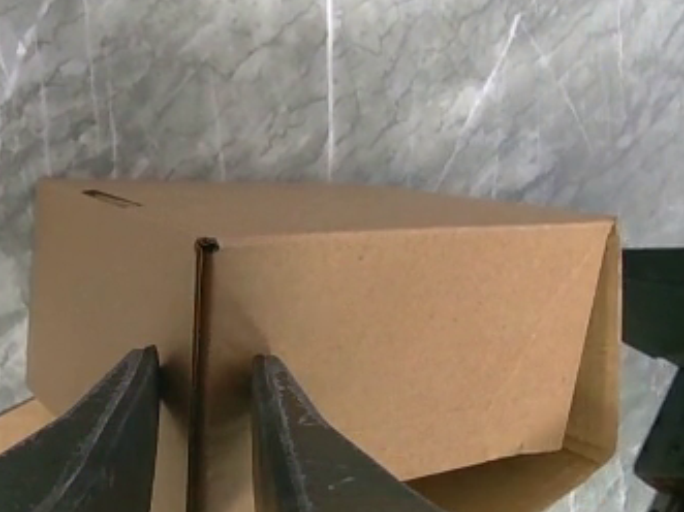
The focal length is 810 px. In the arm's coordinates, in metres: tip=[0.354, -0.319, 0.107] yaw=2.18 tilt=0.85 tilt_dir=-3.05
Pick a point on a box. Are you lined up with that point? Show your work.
Box: at (447, 325)
Where the gripper would land if lowered straight down: (202, 369)
Gap right in the image: about 0.055 m
Gap up in the image: about 0.004 m
Image right, in the arm's axes = (cos(yaw), sin(yaw)) = (cos(2.18), sin(2.18)) = (-0.572, 0.820)
Image up, in the arm's axes = (-sin(yaw), cos(yaw)) = (-0.820, -0.572)
Move = gap right * image right + gap up * image up = 0.055 * (-0.572, 0.820) + 0.004 * (-0.820, -0.572) = (-0.035, 0.043) m
Target = tip + move = (0.354, -0.319) + (-0.035, 0.043) = (0.319, -0.276) m
Distance to move = sqrt((-0.035)^2 + 0.043^2) = 0.055 m
Lined up (within 0.02 m)? 0.055 >= 0.02, so no
